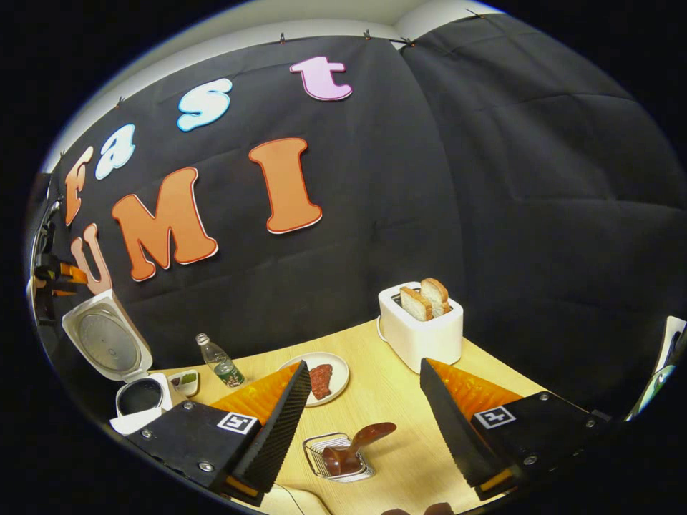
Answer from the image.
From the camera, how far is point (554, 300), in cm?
approx. 46 cm

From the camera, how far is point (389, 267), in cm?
approx. 76 cm

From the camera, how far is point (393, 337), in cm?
approx. 49 cm

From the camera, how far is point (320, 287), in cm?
approx. 72 cm

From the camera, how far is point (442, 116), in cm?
approx. 63 cm

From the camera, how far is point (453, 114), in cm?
approx. 59 cm

